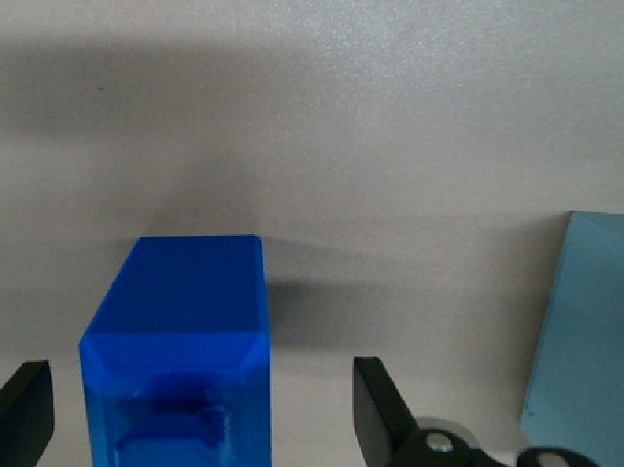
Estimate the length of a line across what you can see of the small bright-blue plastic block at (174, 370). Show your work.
True span ≈ 4.4 cm
Edges: (83, 371), (269, 369)
Span in pixels = √((269 − 83)² + (371 − 369)²) = 186 px
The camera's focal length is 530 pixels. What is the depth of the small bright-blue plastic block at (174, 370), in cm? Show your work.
Depth = focal length × true span / span in pixels = 530 × 4.4 / 186 = 12.5 cm
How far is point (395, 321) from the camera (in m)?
0.20
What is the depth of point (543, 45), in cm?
17.4
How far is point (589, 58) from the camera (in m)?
0.17
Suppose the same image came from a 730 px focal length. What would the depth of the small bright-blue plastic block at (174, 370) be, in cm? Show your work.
Depth = focal length × true span / span in pixels = 730 × 4.4 / 186 = 17.3 cm
